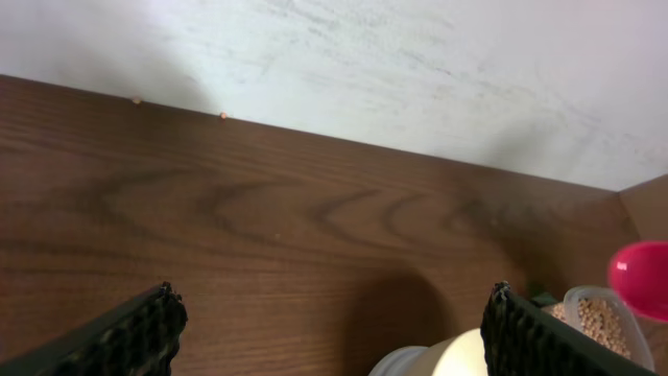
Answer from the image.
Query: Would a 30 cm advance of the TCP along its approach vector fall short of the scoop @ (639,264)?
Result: no
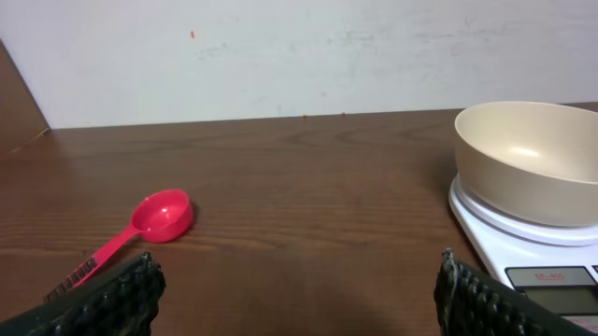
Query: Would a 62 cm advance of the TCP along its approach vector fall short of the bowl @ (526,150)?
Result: no
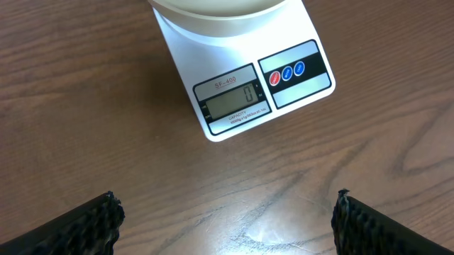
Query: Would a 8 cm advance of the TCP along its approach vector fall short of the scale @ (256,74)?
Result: yes
